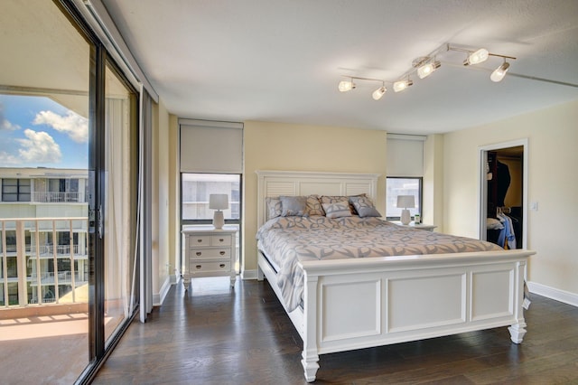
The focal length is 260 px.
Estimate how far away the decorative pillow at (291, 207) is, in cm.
354.9
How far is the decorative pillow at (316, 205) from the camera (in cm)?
367.8
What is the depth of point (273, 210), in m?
3.697
